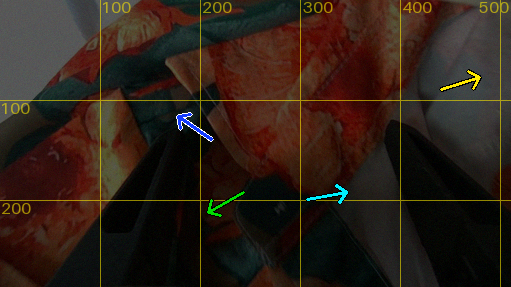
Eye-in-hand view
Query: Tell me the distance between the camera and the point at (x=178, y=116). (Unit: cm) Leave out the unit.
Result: 13.5
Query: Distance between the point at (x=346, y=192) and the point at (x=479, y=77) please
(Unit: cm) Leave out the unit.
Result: 7.6
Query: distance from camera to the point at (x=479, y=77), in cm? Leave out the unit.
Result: 13.3
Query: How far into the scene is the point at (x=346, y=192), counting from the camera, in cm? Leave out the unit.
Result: 12.9
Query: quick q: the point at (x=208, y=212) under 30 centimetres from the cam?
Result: Yes.
